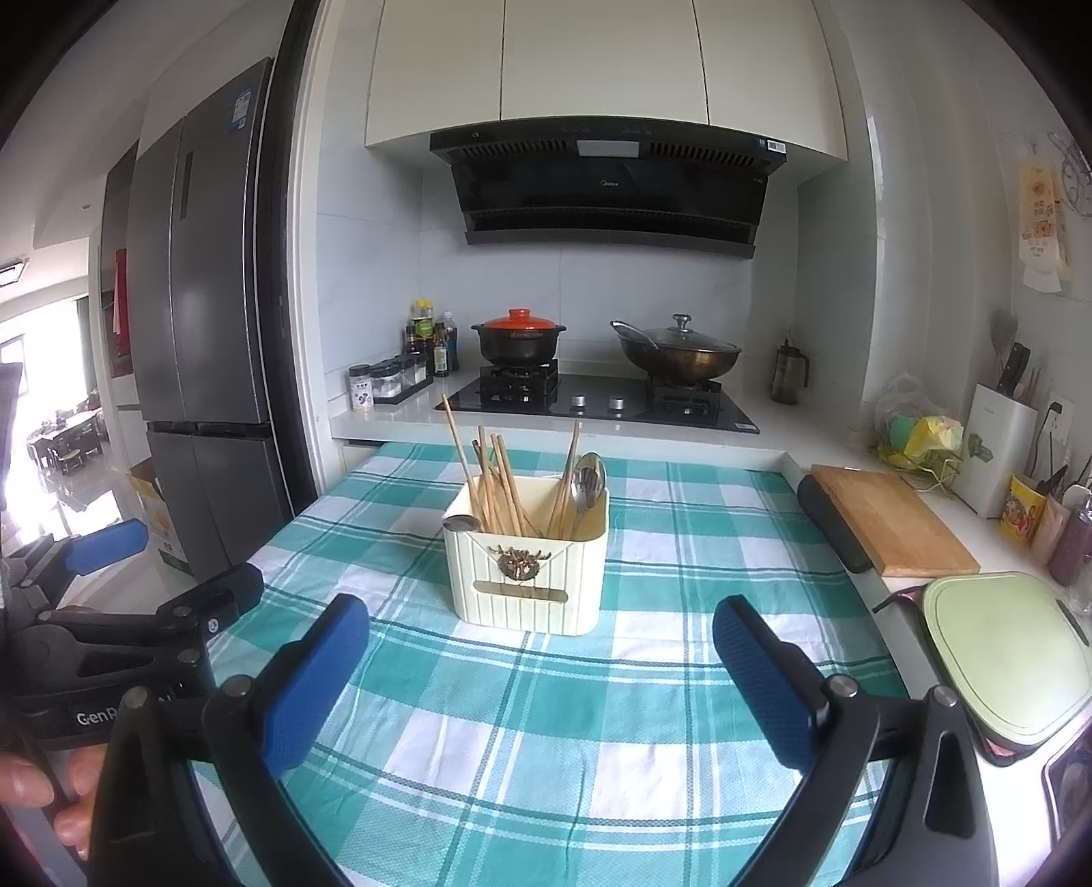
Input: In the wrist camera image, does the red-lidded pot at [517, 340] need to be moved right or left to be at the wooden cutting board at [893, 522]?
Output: Right
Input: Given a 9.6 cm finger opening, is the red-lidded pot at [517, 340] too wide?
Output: Yes
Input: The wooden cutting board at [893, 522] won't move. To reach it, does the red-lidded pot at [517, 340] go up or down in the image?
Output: Down
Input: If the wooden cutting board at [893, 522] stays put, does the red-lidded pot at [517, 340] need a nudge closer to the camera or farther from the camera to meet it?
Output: Closer
